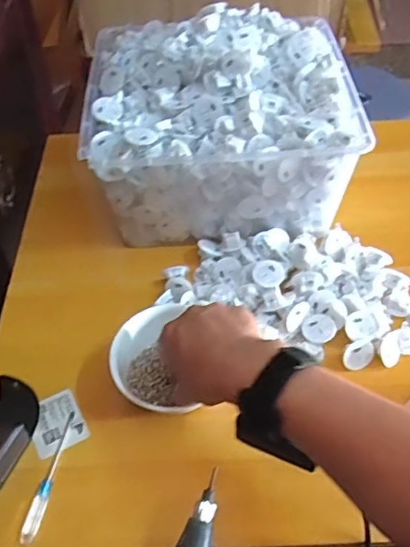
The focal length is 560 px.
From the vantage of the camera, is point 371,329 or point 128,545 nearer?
point 128,545

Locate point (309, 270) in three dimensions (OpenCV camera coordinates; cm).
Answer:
(11.2, -0.3, 60.1)

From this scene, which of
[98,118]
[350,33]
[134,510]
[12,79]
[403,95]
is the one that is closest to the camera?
[134,510]

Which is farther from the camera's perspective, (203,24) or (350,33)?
(350,33)

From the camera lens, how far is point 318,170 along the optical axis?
0.597 metres

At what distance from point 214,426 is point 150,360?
8.9 centimetres

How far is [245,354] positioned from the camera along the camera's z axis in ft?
1.337

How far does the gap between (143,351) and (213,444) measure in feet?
0.371

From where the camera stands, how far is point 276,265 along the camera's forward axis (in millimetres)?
601

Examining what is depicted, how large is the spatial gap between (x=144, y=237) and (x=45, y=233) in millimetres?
131

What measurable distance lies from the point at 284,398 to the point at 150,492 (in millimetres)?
188

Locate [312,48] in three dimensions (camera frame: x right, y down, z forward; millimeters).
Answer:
(126, -262, 670)

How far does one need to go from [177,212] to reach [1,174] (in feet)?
0.699

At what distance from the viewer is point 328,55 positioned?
0.659m

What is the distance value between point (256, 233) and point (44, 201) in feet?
0.923

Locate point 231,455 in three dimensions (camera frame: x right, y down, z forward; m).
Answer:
(0.025, 0.170, 0.518)

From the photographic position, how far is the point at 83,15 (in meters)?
0.853

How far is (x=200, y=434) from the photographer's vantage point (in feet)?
1.734

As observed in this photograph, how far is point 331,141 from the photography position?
0.586m

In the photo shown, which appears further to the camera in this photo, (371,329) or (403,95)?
(403,95)

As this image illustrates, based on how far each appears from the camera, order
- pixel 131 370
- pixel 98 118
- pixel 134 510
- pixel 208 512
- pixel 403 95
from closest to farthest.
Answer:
pixel 208 512 < pixel 134 510 < pixel 131 370 < pixel 98 118 < pixel 403 95

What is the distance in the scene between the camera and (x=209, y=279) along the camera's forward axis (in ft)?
2.052

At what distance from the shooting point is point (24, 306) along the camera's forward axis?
62.9 centimetres
